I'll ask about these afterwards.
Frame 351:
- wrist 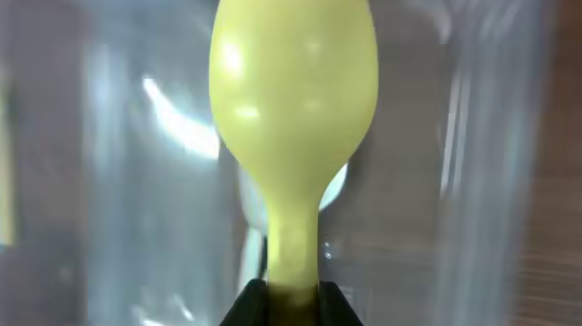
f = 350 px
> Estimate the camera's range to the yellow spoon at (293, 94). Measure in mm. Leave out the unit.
77
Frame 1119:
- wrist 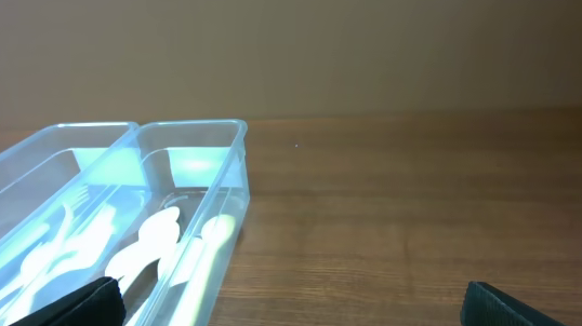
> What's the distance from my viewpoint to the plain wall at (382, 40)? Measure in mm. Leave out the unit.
545
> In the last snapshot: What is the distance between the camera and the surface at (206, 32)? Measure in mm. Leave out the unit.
568
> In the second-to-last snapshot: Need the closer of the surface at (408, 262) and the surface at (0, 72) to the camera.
surface at (408, 262)
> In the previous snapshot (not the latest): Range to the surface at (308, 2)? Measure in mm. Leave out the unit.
76
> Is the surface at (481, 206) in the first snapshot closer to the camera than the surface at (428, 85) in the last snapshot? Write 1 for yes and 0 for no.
1
